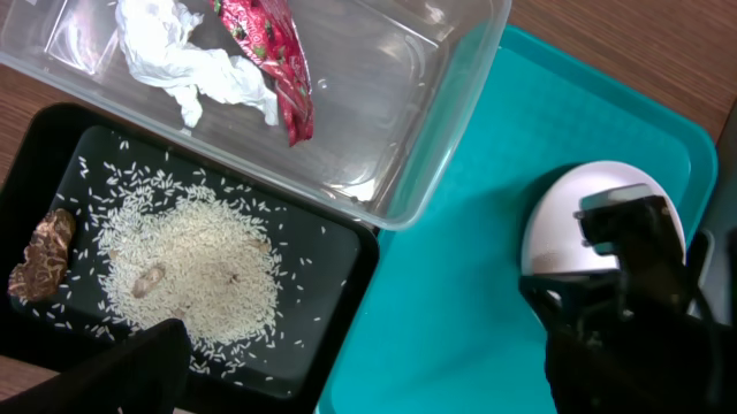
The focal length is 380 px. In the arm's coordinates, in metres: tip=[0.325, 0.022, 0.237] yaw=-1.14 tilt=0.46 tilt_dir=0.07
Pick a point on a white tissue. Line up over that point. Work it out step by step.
White tissue: pixel (180, 68)
Where the gripper would land: (323, 237)
Error right in the image ~ -0.107 m
Error up in the image ~ 0.128 m
Image right, in the arm's axes = (cos(yaw), sin(yaw)) = (cos(-1.14), sin(-1.14)) = (0.418, -0.909)
Image up, in the arm's axes = (-sin(yaw), cos(yaw)) = (0.909, 0.418)
Move = error right * image right + error up * image up = -0.107 * (0.418, -0.909) + 0.128 * (0.909, 0.418) = (0.072, 0.151) m
New position = tip + move = (0.325, 0.022) + (0.072, 0.151) = (0.397, 0.173) m
Distance to move = sqrt(0.072**2 + 0.151**2) = 0.167 m
Lined up before the move (within 0.02 m)? 0.167 >= 0.02, so no
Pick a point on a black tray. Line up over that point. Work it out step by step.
Black tray: pixel (70, 133)
Where the gripper would land: (323, 237)
Error right in the image ~ -0.199 m
Error up in the image ~ 0.084 m
Image right, in the arm's axes = (cos(yaw), sin(yaw)) = (cos(-1.14), sin(-1.14)) = (0.418, -0.909)
Image up, in the arm's axes = (-sin(yaw), cos(yaw)) = (0.909, 0.418)
Move = error right * image right + error up * image up = -0.199 * (0.418, -0.909) + 0.084 * (0.909, 0.418) = (-0.007, 0.216) m
New position = tip + move = (0.325, 0.022) + (-0.007, 0.216) = (0.318, 0.238) m
Distance to move = sqrt((-0.007)**2 + 0.216**2) = 0.216 m
Lined up before the move (within 0.02 m)? 0.216 >= 0.02, so no
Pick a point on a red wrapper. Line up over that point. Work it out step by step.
Red wrapper: pixel (257, 18)
Where the gripper would land: (323, 237)
Error right in the image ~ -0.053 m
Error up in the image ~ 0.171 m
Image right, in the arm's axes = (cos(yaw), sin(yaw)) = (cos(-1.14), sin(-1.14)) = (0.418, -0.909)
Image up, in the arm's axes = (-sin(yaw), cos(yaw)) = (0.909, 0.418)
Move = error right * image right + error up * image up = -0.053 * (0.418, -0.909) + 0.171 * (0.909, 0.418) = (0.133, 0.120) m
New position = tip + move = (0.325, 0.022) + (0.133, 0.120) = (0.458, 0.142) m
Distance to move = sqrt(0.133**2 + 0.120**2) = 0.179 m
Lined up before the move (within 0.02 m)? 0.179 >= 0.02, so no
